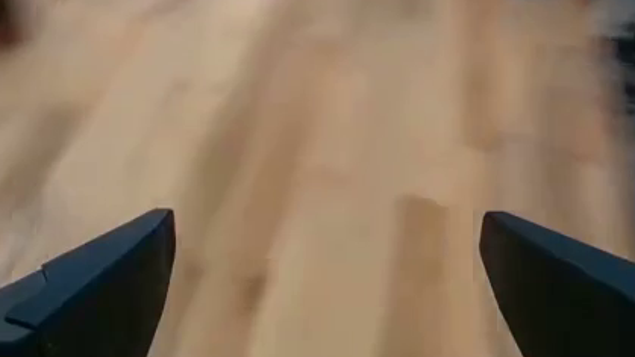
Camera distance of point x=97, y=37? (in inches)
Roughly 16.0 in from the viewpoint.
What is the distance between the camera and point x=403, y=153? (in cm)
That's 44.4 cm.
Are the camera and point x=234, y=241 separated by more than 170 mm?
Yes.
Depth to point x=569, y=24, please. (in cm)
61.8 cm, roughly.
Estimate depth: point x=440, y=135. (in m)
That's 0.466 m.
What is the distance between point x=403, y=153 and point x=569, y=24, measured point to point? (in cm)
Somewhere around 33.9 cm.
